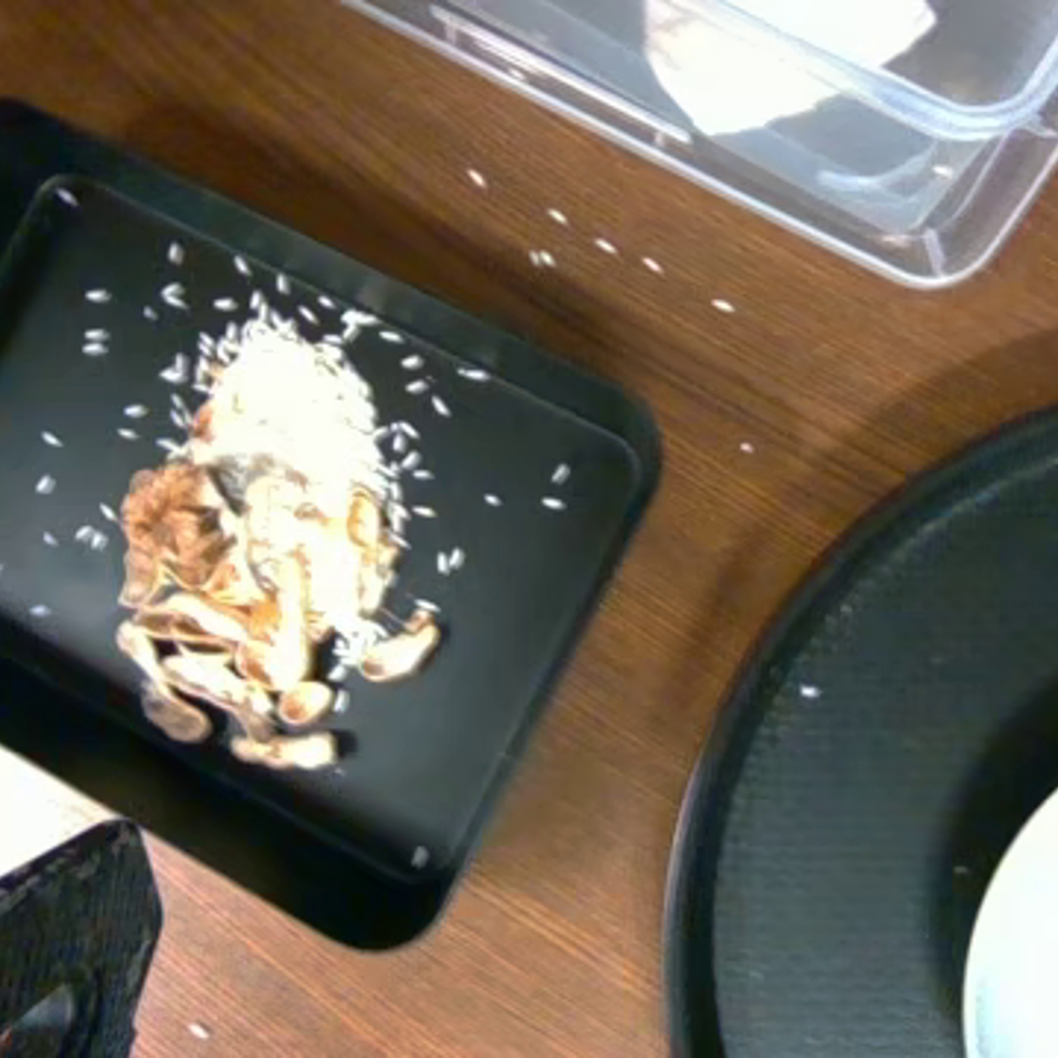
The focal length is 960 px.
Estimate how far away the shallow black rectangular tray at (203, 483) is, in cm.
31.2
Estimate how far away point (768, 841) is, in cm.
31.0
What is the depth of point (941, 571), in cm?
31.1
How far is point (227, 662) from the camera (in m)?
0.326
